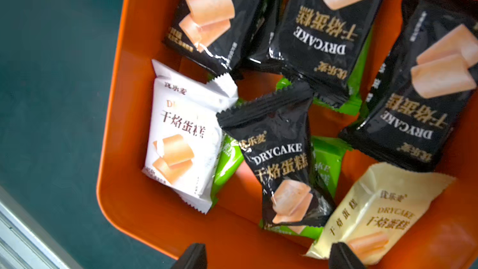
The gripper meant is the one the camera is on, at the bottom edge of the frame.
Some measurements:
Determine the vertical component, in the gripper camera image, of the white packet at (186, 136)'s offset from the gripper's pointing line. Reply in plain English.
It's 2.9 cm up.

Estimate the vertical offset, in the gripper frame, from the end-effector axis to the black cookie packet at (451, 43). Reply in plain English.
Looks like 7.9 cm up.

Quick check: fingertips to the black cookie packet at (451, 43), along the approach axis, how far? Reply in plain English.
Estimated 5.1 cm.

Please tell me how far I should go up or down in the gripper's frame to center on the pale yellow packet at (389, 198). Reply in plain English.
0.4 cm up in the tool frame.

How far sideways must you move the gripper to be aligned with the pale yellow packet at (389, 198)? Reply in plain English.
It comes to 6.9 cm right.

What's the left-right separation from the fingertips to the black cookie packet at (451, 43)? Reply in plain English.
About 8.8 cm right, I think.

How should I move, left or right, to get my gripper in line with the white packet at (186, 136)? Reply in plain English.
Should be left.

